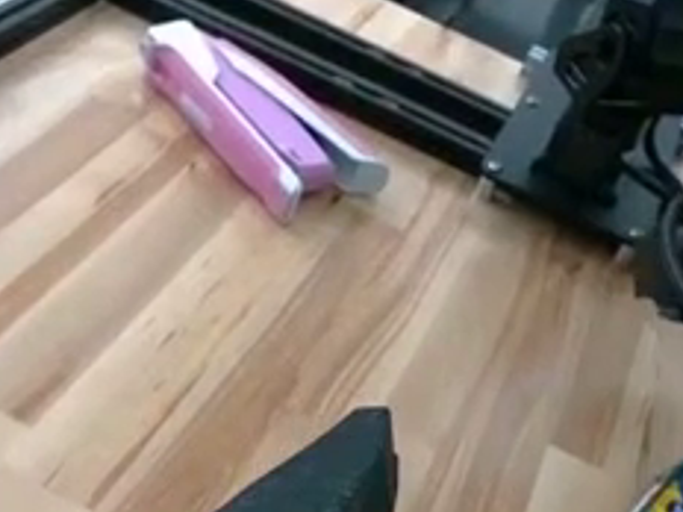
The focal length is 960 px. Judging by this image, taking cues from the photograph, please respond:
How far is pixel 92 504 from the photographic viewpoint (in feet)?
1.413

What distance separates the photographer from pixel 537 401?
21.08 inches

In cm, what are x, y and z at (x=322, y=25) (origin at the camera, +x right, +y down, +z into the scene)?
(-1.2, -17.7, 75.0)

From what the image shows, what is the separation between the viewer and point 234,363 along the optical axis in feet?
1.664

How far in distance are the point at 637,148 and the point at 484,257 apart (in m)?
0.142

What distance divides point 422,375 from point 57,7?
14.59 inches

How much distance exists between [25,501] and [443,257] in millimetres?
292

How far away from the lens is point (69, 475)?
0.439 meters

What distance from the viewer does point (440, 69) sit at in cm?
75.9

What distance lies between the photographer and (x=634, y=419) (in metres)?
0.542

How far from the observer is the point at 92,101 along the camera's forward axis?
641 mm

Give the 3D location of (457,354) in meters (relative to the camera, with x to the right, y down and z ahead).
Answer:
(0.068, 0.057, 0.548)

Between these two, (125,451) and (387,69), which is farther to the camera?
(387,69)

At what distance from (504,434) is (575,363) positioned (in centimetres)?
8.2

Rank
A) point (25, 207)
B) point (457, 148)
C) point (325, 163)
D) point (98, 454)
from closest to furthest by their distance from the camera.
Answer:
point (98, 454)
point (25, 207)
point (325, 163)
point (457, 148)

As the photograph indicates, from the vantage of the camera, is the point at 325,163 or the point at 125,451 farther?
the point at 325,163

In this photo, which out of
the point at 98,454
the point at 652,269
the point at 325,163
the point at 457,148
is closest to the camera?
the point at 98,454

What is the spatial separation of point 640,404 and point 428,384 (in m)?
0.134

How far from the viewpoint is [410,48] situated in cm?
77.1

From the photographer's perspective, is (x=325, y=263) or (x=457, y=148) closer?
(x=325, y=263)

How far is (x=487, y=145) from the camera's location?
68.3 cm

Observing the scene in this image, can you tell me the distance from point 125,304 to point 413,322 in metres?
0.161

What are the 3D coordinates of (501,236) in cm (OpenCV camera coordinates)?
(11.0, -1.3, 64.1)
